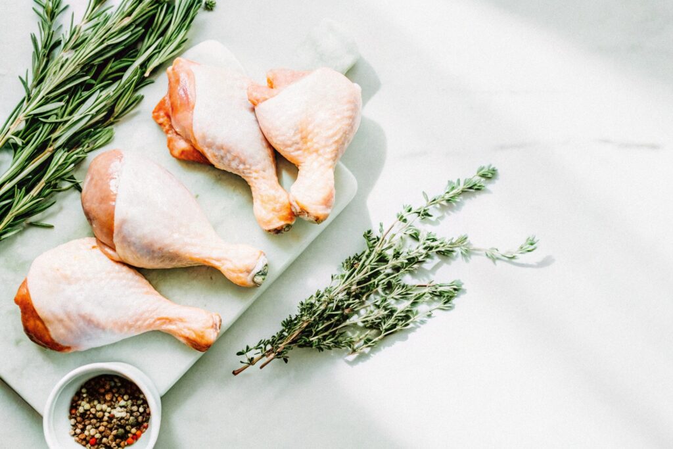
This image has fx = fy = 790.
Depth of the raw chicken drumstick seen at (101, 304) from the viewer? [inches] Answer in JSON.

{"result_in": 19.9}

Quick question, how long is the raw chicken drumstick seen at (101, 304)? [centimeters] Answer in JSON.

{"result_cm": 13.0}

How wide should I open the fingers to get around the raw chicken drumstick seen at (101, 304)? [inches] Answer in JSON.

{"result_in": 2.2}

